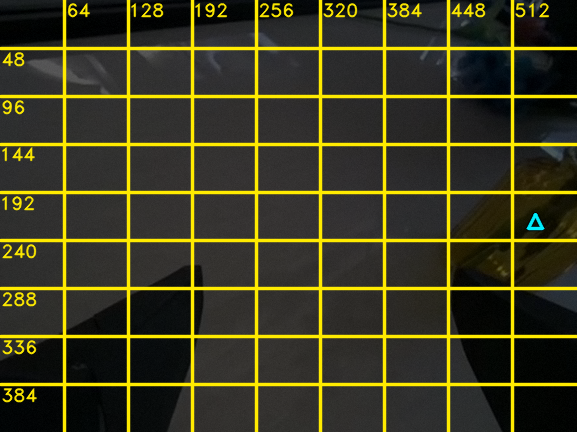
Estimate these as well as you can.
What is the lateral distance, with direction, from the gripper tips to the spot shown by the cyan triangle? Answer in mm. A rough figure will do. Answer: right by 135
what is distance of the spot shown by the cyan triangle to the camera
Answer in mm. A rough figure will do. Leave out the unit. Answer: 237
